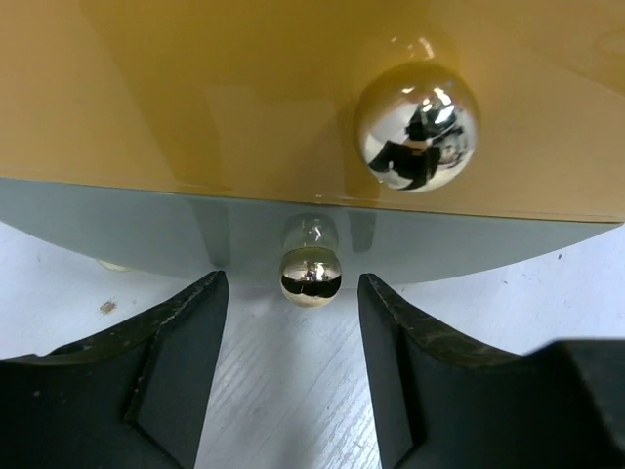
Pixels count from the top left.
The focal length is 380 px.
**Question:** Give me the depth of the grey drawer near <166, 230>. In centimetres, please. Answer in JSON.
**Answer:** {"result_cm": 11.1}

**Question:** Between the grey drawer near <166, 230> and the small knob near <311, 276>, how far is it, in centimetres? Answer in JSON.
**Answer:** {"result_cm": 4.4}

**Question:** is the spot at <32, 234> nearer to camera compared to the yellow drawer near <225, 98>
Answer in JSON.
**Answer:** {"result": false}

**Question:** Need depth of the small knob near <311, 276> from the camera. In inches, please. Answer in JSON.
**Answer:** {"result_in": 4.6}

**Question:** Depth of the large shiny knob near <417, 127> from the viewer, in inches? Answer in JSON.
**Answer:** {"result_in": 2.5}

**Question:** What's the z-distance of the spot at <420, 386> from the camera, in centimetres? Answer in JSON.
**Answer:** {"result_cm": 6.8}

